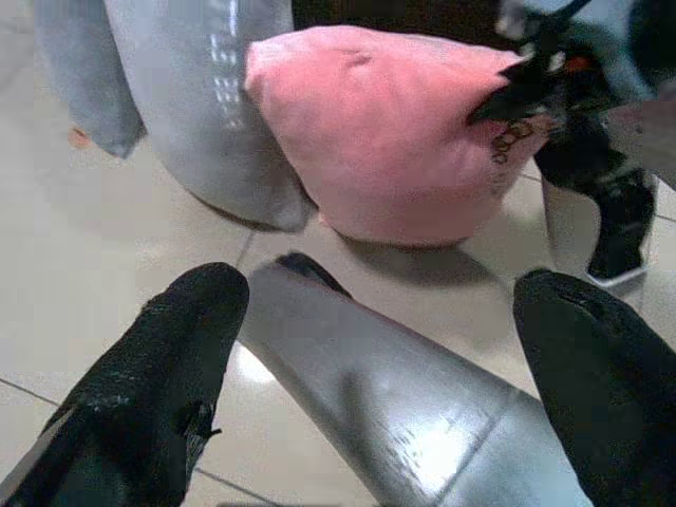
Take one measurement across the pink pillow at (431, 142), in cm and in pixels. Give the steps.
True size ≈ 26.4 cm
Endpoints: (267, 121), (530, 156)
Size in pixels = sqrt((530 - 267)^2 + (156 - 121)^2) = 265 px
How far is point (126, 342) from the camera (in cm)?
6.6
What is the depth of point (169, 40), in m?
0.397
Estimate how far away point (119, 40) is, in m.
0.440
